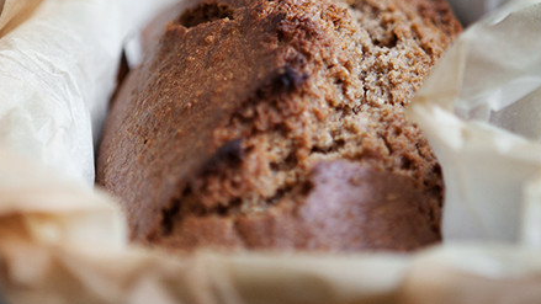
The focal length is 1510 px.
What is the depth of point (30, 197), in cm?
36.6
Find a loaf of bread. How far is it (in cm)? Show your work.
Location: (282, 110)
Opposite edges: (122, 203), (450, 11)
Apparent size = sqrt((450 - 122)^2 + (203 - 11)^2) = 380 px
Actual size ≈ 11.0 cm
Depth = focal length * actual size / apparent size = 1510 * 11.0 / 380 = 43.7 cm
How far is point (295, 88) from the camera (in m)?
0.429
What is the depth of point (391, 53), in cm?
46.7
